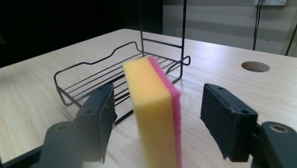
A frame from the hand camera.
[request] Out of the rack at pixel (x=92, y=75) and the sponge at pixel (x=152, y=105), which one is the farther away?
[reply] the rack
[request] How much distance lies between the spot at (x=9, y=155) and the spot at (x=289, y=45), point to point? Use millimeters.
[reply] 1472 mm
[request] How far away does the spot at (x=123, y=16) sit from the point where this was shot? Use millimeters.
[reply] 1097 mm
